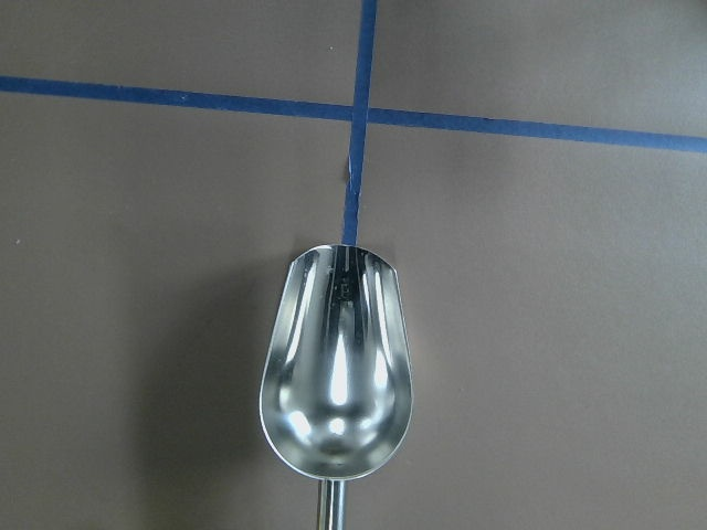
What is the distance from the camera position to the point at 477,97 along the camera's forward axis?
13.68 inches

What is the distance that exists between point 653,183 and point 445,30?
179 millimetres

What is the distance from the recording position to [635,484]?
37.5 centimetres

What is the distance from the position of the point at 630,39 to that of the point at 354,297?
0.846 ft

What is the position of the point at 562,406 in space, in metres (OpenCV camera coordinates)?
(0.150, 0.104, 0.368)

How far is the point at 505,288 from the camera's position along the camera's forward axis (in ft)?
1.180

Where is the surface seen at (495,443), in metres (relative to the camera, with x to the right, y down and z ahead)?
(0.102, 0.130, 0.369)

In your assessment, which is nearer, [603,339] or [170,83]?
[170,83]

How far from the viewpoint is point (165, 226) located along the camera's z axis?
0.348 m

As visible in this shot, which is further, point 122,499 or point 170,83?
point 122,499

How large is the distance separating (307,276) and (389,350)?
7.3cm

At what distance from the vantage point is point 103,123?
0.341 metres

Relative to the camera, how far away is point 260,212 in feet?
1.147

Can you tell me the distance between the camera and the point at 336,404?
33.7cm

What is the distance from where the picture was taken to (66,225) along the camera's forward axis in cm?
34.6

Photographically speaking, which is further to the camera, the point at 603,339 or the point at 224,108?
the point at 603,339

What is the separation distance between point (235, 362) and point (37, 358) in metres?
0.137

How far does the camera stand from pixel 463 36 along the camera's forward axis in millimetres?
344

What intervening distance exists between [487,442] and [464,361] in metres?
0.062

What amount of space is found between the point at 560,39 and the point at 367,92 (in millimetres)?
136

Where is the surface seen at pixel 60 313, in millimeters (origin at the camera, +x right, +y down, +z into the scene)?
(-203, 34, 351)
